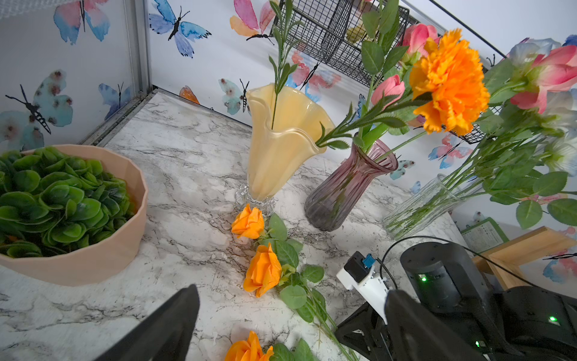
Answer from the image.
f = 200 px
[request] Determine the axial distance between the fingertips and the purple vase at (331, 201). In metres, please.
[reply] 0.308 m
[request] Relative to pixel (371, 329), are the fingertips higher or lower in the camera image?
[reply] higher
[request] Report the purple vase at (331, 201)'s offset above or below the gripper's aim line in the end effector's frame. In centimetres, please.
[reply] down by 13.8 cm
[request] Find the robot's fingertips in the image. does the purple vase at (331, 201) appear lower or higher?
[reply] higher
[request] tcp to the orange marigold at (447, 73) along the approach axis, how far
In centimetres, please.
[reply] 10.8 cm
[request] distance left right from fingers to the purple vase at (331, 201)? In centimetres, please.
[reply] right by 8.7 cm
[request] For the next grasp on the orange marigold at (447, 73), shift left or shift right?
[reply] right
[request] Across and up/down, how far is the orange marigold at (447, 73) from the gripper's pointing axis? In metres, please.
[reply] right by 0.118 m, then up by 0.089 m
